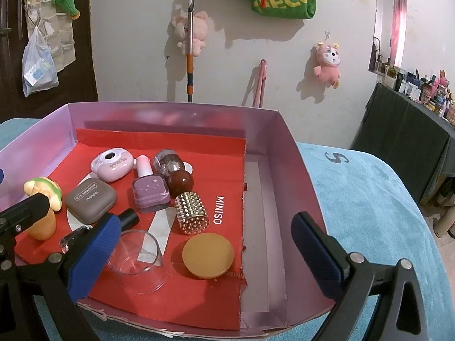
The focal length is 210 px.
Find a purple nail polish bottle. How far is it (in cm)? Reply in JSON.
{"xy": [151, 192], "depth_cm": 19.1}
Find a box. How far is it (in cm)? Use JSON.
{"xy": [282, 295], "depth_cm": 12.2}
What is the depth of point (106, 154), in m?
0.229
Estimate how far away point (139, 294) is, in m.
0.122
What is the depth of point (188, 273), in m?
0.140
